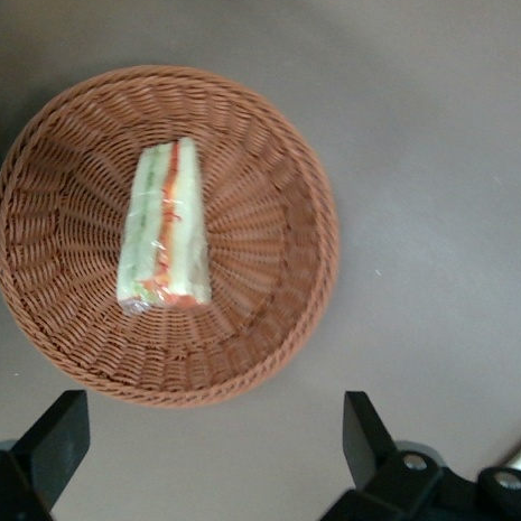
The alignment correction needed for the sandwich @ x=164, y=224 in the tool frame is 5.2 cm left and 4.9 cm up.
Along the gripper's pointing direction, the basket @ x=260, y=318 lies ahead of the fingertips by 24.7 cm.
The forward distance from the fingertips along the approach axis to the sandwich @ x=164, y=224 is 17.2 cm.
Aligning the TCP with the basket @ x=260, y=318 requires a shift to the right.
